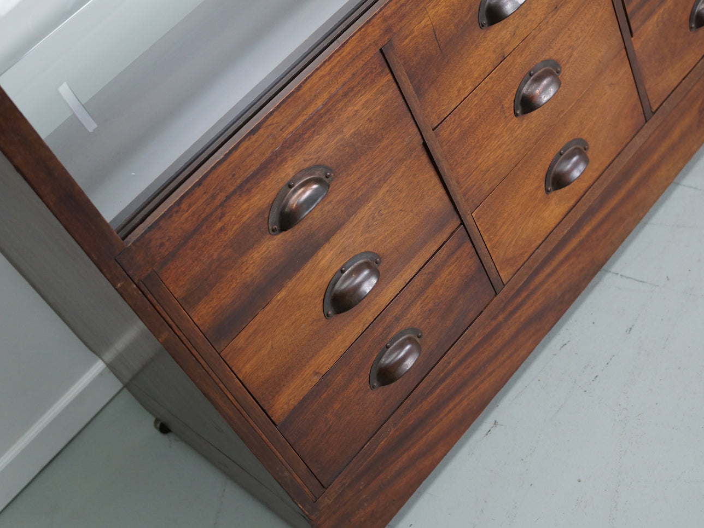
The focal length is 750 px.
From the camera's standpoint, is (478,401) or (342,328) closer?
(342,328)

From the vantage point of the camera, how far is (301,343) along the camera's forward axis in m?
1.11

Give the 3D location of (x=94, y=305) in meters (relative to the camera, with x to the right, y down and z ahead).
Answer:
(-0.39, 0.06, 1.15)

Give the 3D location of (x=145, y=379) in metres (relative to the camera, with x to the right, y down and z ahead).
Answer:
(-0.38, 0.21, 1.40)

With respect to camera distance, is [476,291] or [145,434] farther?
[145,434]

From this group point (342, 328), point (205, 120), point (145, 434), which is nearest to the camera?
point (205, 120)

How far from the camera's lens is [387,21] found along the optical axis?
1.06 meters

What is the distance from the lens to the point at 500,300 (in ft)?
4.57

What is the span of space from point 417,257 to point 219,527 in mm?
722

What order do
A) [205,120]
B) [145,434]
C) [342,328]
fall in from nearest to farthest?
[205,120] < [342,328] < [145,434]

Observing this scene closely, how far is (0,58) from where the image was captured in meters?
0.83

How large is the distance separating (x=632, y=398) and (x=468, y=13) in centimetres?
77

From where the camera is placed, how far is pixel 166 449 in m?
1.71

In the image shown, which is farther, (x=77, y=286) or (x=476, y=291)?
(x=476, y=291)

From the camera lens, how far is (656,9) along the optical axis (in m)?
1.44

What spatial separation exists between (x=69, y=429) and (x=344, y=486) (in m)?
0.86

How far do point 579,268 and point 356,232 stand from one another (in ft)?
2.00

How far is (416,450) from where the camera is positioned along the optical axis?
1.35 m

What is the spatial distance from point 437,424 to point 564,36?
2.39ft

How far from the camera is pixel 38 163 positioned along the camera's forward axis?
30.6 inches

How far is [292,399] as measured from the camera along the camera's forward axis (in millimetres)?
1129

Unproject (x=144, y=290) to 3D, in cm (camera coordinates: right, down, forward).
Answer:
(-25, 3, 92)

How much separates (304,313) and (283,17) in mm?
418
